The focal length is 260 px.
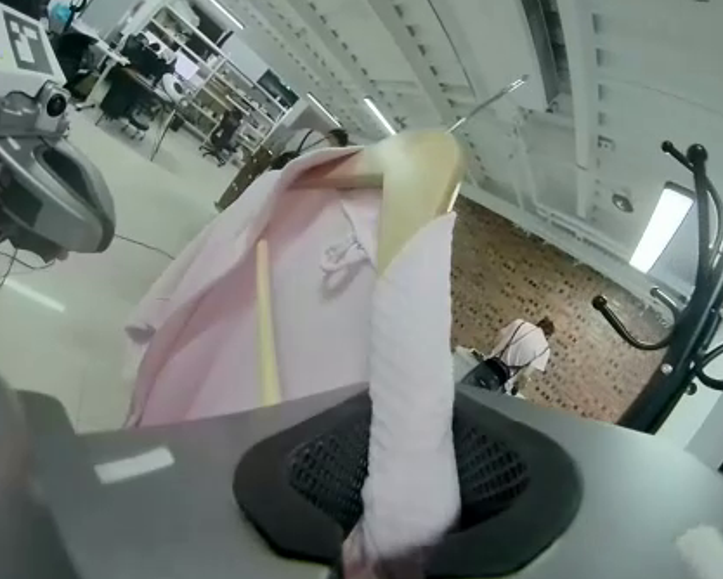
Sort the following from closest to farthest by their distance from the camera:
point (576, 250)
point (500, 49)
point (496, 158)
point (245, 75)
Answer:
point (500, 49)
point (576, 250)
point (496, 158)
point (245, 75)

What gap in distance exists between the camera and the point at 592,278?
2.202 meters

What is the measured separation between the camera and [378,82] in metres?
3.284

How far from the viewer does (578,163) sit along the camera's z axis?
1.474 metres

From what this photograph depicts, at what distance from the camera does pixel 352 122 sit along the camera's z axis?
16.853ft

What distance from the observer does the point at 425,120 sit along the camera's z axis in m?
3.352

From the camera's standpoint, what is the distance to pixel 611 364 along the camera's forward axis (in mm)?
1881

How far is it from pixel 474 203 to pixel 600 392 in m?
2.998

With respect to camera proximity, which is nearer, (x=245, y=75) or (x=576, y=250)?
(x=576, y=250)

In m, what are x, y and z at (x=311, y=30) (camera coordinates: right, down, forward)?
(-0.919, -3.569, 2.699)

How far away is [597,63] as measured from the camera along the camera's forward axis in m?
0.796

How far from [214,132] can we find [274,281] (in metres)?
6.268

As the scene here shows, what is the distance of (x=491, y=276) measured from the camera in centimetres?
304.4

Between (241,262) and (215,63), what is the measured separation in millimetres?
7153

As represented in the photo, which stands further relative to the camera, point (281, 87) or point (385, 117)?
point (281, 87)

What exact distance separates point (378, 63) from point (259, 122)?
329.2 cm

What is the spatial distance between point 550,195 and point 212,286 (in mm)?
3343

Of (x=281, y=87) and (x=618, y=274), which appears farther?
(x=281, y=87)

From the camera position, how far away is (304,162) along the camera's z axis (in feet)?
0.510

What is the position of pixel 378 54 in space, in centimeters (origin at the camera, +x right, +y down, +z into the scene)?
(7.8, -299.4, 259.4)

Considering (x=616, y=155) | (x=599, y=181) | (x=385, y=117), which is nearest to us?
(x=616, y=155)

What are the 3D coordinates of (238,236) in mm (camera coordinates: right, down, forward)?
(-84, -34, 173)

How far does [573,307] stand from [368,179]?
3150 mm
